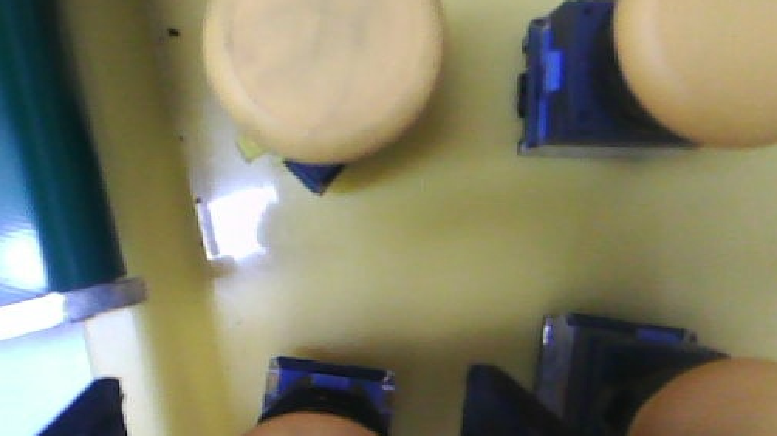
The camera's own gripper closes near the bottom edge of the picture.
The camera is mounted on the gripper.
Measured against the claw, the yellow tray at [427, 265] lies right.
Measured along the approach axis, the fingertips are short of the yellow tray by 8.0 cm.
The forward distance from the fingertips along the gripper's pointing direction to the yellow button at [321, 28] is 2.3 cm.
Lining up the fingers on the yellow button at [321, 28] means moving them 0.1 cm right and 5.8 cm up.
